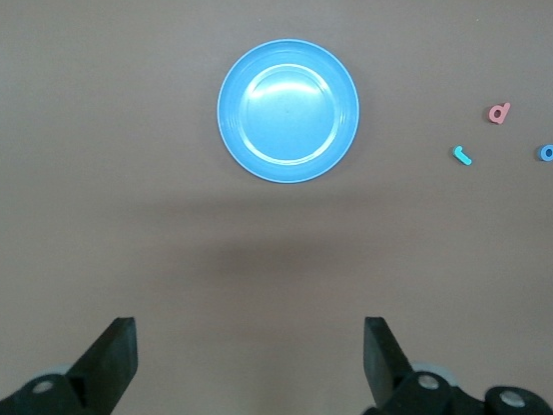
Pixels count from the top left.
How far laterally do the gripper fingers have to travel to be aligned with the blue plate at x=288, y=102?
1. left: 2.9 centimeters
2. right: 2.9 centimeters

2

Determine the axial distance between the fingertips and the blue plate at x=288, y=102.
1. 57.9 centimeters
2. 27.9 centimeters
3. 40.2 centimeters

3

